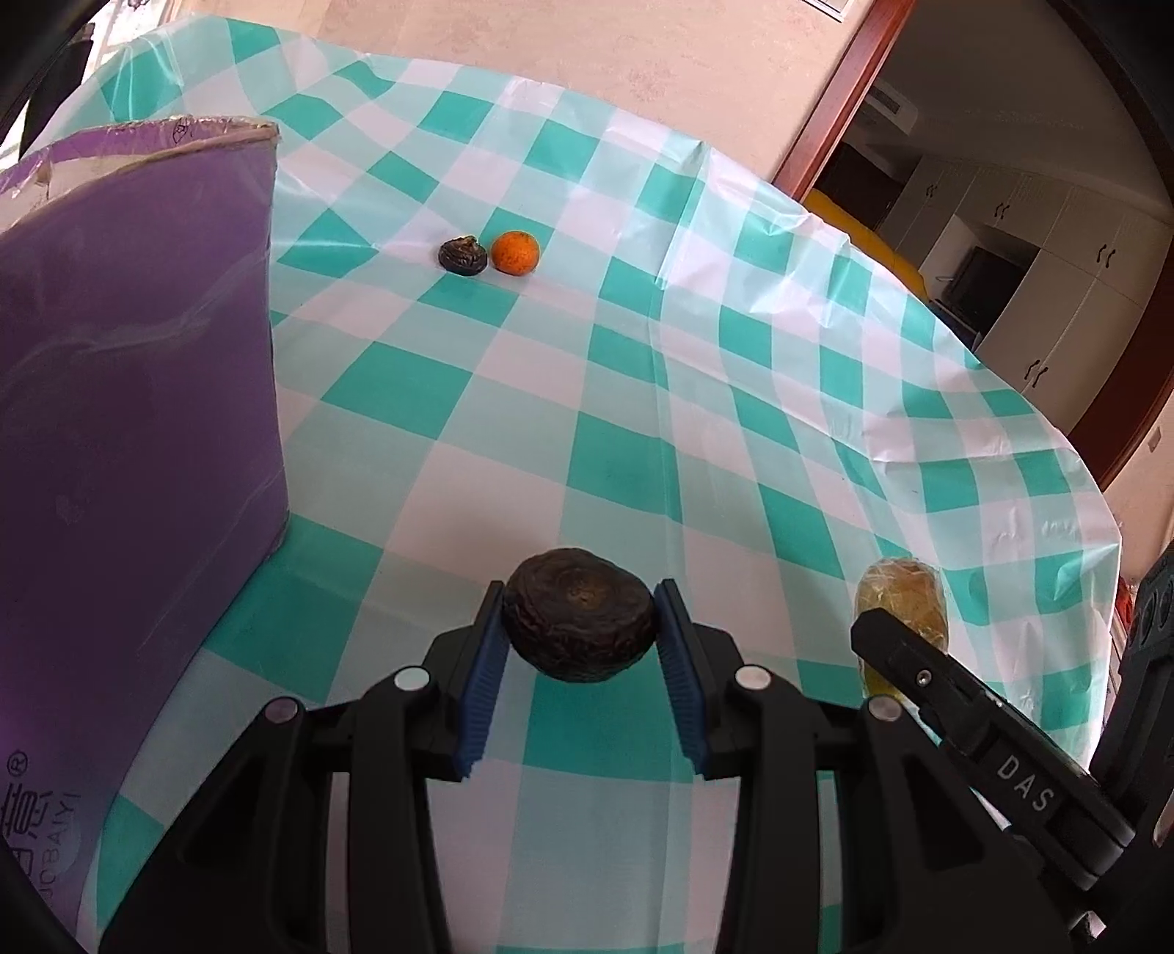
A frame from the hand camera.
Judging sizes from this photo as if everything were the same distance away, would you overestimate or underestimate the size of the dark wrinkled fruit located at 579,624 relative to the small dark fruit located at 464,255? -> Overestimate
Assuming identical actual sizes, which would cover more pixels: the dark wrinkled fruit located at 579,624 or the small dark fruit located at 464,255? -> The dark wrinkled fruit
